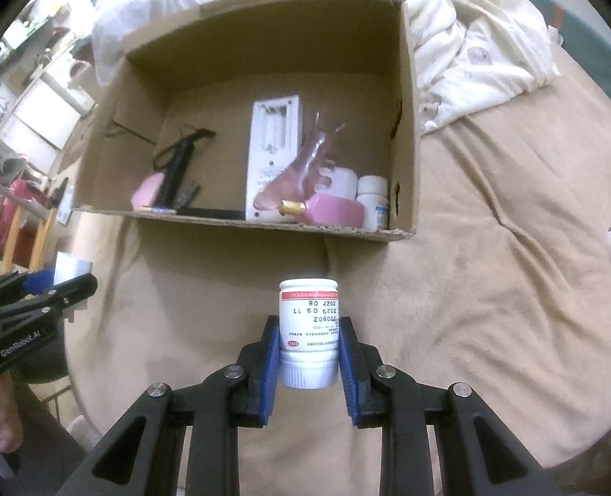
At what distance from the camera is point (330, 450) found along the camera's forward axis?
0.14 metres

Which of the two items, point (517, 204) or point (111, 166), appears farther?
point (111, 166)

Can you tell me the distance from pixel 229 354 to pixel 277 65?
0.28 m

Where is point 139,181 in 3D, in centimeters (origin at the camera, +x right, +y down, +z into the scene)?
(-19.5, -8.0, 24.5)

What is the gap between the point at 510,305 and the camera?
0.500 feet

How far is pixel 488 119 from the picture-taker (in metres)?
0.21

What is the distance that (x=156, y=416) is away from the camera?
0.167ft

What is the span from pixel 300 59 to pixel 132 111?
0.19m

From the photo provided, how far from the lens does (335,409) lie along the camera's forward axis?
0.506 feet

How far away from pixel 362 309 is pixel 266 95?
0.23 meters

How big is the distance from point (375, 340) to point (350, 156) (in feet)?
0.49

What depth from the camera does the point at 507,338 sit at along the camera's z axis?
14.5cm

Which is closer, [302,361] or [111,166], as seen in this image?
[302,361]

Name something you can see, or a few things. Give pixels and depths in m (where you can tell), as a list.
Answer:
- white pill bottle (309, 325): 0.101 m
- pink perfume bottle (331, 213): 0.171 m
- rumpled cream quilt (477, 57)
- beige blanket (496, 304): 0.156 m
- box (237, 220)

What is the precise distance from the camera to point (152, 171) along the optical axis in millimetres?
257

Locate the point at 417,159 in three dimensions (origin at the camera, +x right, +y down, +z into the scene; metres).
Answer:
(0.052, -0.042, 0.105)

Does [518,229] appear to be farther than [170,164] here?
No

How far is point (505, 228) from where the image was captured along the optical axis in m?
0.18
